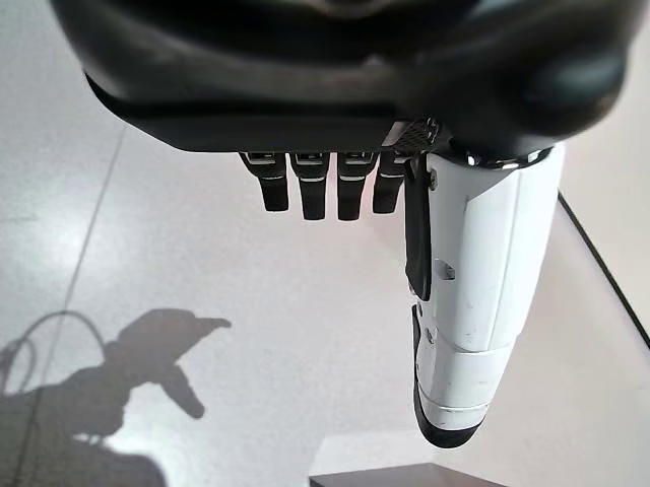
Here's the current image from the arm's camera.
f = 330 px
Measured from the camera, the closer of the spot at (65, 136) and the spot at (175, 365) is the spot at (175, 365).
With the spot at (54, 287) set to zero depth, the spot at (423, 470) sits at 14.7 centimeters.
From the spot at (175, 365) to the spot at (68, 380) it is 12.5 centimeters.
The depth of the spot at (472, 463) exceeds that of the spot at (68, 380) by 25.5 centimeters.
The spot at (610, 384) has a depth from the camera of 113.0 centimeters.
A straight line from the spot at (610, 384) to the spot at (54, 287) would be 156.7 centimeters long.
